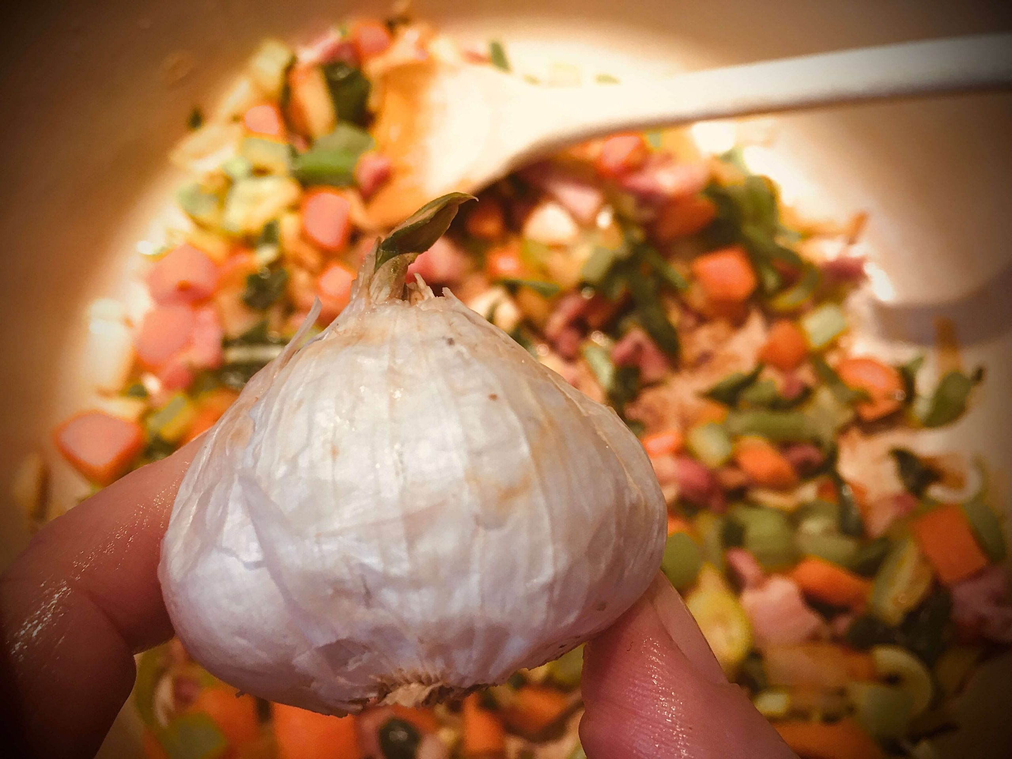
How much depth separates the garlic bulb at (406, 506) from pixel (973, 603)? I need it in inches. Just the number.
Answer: 2.1
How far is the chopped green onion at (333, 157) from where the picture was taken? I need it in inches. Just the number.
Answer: 5.2
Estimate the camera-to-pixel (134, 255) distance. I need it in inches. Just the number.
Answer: 5.7
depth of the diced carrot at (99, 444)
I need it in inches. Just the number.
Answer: 4.7
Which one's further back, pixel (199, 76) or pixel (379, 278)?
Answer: pixel (199, 76)
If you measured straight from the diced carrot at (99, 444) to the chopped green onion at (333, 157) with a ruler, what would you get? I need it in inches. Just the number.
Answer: 2.7
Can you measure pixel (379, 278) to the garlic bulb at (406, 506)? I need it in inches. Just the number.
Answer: 1.0
